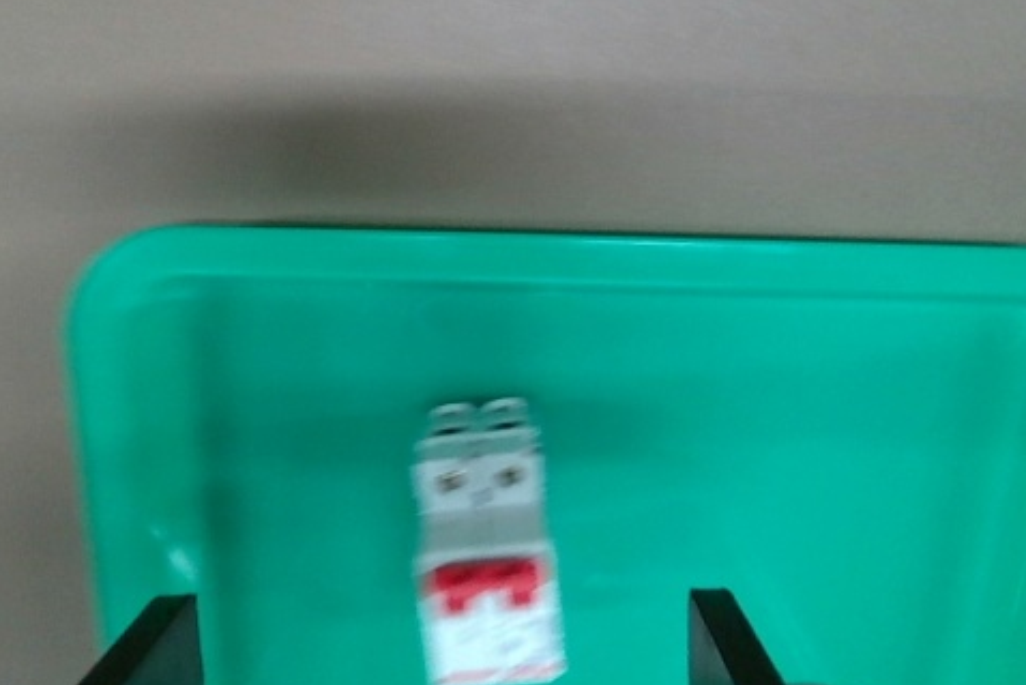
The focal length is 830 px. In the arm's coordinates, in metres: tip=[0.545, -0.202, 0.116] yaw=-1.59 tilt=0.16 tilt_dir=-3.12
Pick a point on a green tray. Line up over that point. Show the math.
Green tray: pixel (891, 441)
Where the gripper would land: (460, 387)
Gap right in the picture ≈ 0.149 m
Gap up in the picture ≈ -0.022 m
Picture right, in the arm's axes = (cos(yaw), sin(yaw)) = (cos(-1.59), sin(-1.59)) = (-0.019, -1.000)
Picture up, in the arm's axes = (-sin(yaw), cos(yaw)) = (1.000, -0.019)
Move = gap right · picture right + gap up · picture up = 0.149 · (-0.019, -1.000) + (-0.022) · (1.000, -0.019) = (-0.025, -0.149) m
Goal = tip + move = (0.545, -0.202) + (-0.025, -0.149) = (0.520, -0.351) m
Distance to move = √((-0.025)² + (-0.149)²) = 0.151 m
Lined up already (within 0.02 m)? 0.151 ≥ 0.02, so no
